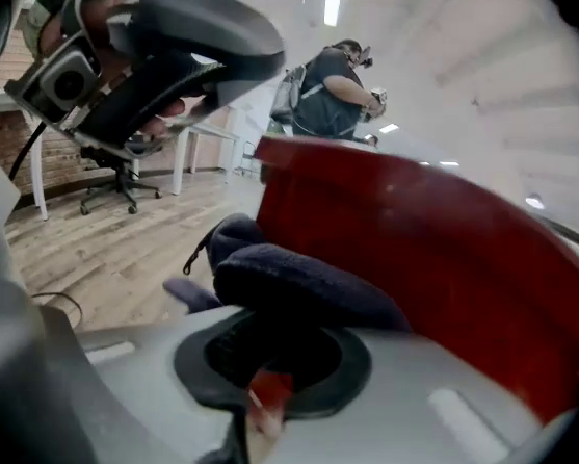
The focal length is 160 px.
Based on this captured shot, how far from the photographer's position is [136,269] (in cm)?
47.7

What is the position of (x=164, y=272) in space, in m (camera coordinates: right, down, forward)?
(-0.520, 0.177, 0.540)

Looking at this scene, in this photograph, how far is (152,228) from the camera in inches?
29.23

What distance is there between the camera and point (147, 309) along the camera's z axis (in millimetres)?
376

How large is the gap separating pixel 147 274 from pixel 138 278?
3.9 cm

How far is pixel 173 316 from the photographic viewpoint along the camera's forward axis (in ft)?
1.327

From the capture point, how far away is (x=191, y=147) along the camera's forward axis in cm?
215.5

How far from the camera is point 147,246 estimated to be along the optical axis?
61.2 centimetres

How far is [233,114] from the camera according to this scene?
2716 mm

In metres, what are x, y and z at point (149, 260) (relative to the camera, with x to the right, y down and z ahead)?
(-0.626, 0.139, 0.549)

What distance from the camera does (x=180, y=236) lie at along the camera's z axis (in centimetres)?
78.4

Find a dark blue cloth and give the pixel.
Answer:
(301,279)
